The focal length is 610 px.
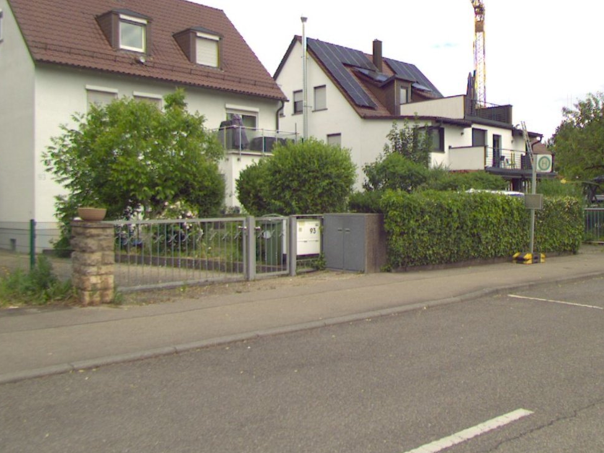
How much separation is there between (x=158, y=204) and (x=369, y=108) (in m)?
18.3

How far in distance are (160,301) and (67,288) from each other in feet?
4.19

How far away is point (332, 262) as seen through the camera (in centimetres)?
1234

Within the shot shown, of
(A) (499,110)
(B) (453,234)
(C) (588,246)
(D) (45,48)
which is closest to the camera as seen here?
(B) (453,234)

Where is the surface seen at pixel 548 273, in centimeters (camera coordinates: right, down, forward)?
(488, 89, 1185)

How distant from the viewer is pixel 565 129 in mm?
23324

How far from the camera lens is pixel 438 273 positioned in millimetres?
11613

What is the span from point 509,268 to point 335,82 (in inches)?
902

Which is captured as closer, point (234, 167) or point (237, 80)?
point (234, 167)

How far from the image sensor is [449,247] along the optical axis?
12735 mm

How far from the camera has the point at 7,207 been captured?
2341cm

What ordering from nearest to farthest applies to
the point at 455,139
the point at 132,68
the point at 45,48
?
the point at 45,48
the point at 132,68
the point at 455,139

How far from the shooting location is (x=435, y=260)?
12645 mm

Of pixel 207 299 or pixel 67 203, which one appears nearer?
pixel 207 299

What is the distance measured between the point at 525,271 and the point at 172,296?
694 cm

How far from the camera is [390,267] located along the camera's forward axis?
12.1 m

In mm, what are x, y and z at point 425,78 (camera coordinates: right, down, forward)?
(8499, -9737, 41104)

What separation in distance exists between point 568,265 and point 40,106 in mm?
17542

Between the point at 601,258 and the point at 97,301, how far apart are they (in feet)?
39.2

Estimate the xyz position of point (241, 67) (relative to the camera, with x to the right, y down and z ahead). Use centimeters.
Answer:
(-273, -698, 2790)

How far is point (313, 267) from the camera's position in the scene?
12.5 meters

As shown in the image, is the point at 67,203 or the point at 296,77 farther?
the point at 296,77

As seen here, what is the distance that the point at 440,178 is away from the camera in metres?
23.9
